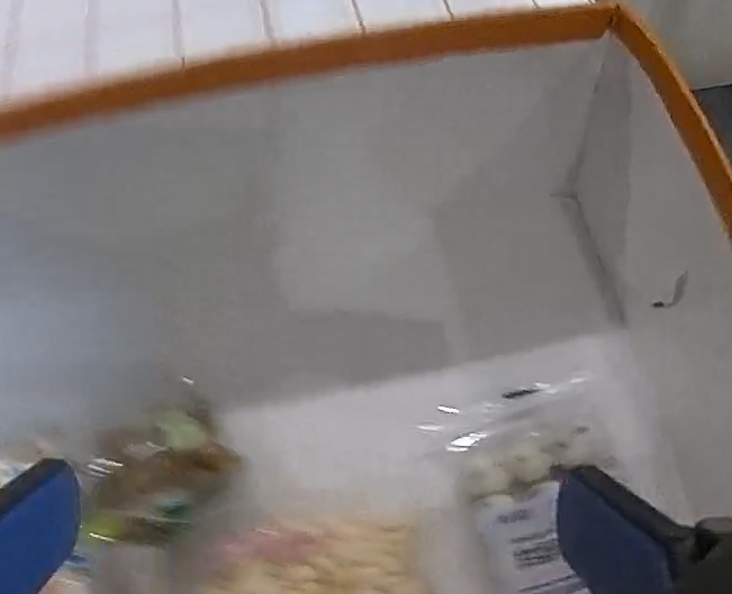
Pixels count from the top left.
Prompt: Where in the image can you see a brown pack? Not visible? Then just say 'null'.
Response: <166, 472>

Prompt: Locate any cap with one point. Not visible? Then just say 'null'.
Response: null

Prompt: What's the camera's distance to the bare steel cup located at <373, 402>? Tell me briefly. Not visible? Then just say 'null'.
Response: null

